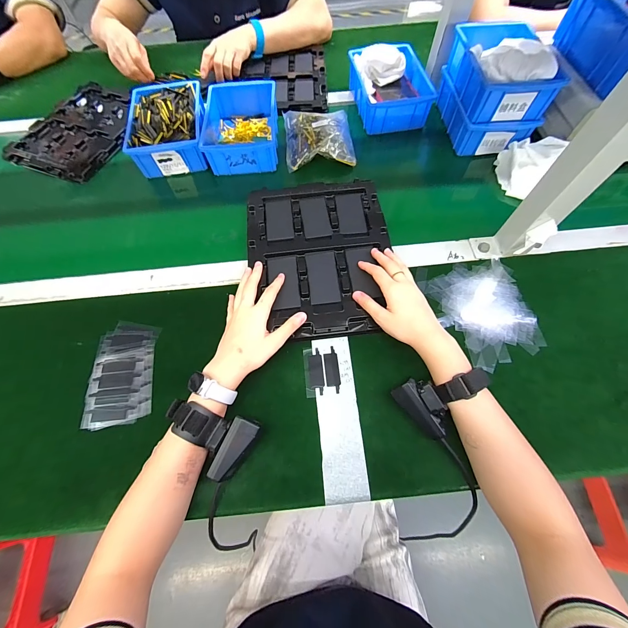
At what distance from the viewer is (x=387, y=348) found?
0.39m

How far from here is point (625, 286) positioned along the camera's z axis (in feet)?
1.41

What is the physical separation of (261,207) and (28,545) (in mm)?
1114

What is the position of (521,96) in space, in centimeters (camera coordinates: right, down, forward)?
(34.2, -35.9, 47.0)

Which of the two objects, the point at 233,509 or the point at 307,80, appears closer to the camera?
the point at 233,509

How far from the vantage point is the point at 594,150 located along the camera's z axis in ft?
0.97

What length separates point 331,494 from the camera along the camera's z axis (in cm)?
32.9

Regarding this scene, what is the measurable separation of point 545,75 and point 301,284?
1.672 ft

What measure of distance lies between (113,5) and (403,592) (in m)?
1.46

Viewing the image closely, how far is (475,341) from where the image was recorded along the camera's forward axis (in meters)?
0.40

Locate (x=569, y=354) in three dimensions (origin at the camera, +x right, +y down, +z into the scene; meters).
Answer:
(0.348, 0.056, 0.387)

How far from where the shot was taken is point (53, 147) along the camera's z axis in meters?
0.61

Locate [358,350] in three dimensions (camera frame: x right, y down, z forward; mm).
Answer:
(61, 50, 395)

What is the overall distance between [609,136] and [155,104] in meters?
0.72

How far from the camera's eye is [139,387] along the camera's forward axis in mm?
386

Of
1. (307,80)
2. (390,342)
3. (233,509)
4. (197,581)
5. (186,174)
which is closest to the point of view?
(233,509)

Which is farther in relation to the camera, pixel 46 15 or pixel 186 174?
pixel 46 15

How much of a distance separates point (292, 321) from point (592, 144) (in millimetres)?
379

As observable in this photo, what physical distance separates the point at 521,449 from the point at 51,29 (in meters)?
1.32

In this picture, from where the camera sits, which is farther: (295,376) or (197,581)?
(197,581)

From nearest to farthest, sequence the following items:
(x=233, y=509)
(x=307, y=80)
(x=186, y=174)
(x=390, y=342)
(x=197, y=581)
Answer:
(x=233, y=509)
(x=390, y=342)
(x=186, y=174)
(x=307, y=80)
(x=197, y=581)

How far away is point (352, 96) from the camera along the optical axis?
65.1cm

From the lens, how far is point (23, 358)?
413 millimetres
